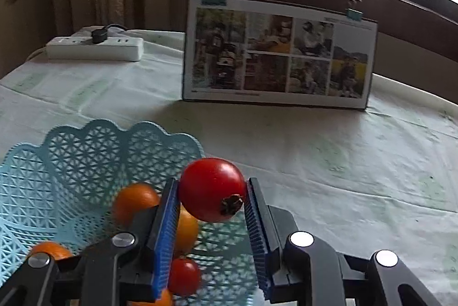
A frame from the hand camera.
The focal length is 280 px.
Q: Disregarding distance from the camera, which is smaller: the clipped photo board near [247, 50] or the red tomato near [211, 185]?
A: The red tomato
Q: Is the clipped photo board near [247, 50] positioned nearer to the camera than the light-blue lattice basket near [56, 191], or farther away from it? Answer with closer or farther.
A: Farther
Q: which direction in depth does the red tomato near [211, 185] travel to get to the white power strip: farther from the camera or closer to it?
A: Farther
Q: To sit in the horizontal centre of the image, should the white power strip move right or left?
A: Right
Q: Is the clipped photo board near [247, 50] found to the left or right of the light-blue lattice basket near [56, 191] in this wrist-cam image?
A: Right
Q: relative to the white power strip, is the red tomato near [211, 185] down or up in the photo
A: Down
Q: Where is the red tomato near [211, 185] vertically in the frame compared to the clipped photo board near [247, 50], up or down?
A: Down
